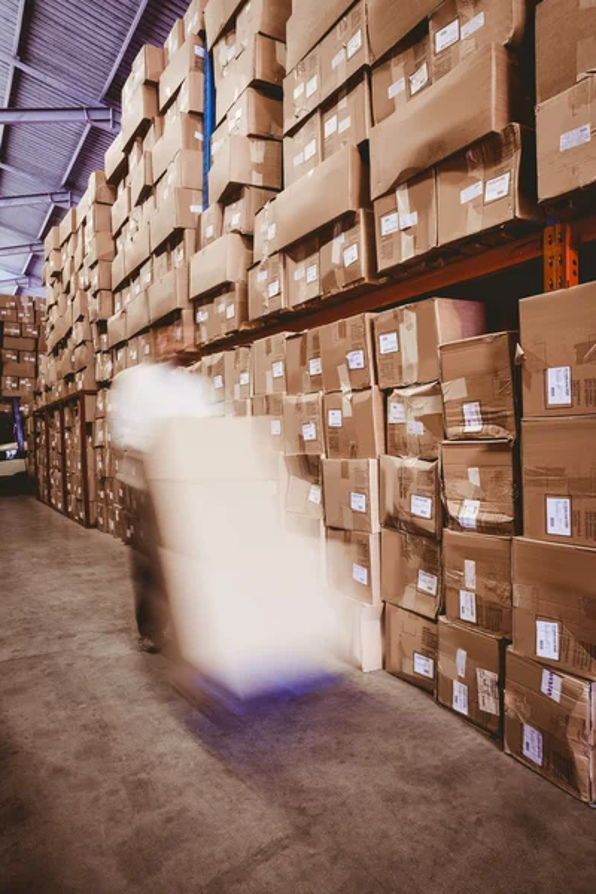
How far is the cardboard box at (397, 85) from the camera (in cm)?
241.0
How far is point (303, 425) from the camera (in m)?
3.033
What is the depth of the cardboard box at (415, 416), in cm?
242.6
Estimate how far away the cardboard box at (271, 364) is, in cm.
334.1
